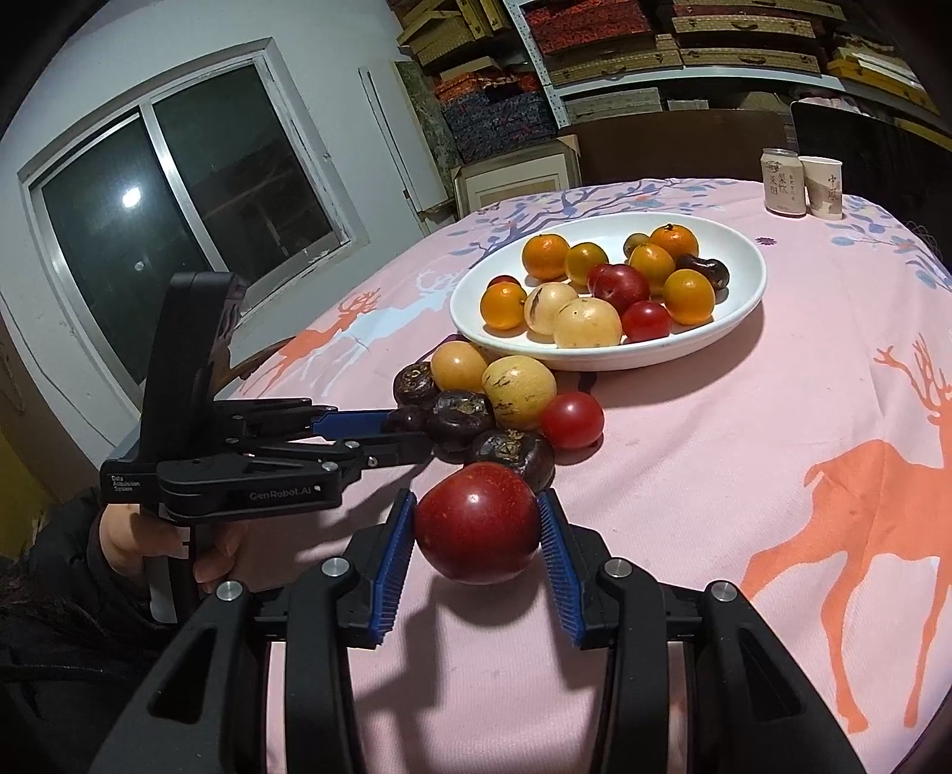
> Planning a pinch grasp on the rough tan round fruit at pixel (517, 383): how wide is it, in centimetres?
3.5 centimetres
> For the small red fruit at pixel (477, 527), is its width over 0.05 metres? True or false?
false
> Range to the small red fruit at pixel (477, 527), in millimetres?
100 millimetres
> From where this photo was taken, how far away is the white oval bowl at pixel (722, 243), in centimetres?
24.3 centimetres
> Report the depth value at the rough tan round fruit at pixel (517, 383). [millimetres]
184 millimetres
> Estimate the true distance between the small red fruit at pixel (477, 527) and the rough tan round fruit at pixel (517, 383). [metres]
0.098 metres
